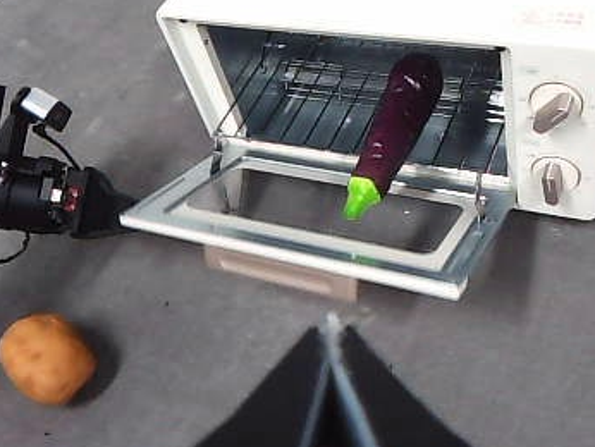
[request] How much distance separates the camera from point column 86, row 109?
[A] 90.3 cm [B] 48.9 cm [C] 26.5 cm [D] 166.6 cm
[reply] [A]
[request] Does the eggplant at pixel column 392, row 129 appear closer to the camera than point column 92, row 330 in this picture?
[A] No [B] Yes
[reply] [B]
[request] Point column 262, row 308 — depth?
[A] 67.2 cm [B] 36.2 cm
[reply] [A]
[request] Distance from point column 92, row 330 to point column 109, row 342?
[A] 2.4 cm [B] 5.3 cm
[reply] [A]
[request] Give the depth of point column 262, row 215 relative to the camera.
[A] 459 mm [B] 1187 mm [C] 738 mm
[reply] [C]
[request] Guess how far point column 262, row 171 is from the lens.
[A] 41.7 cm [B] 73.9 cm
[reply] [B]
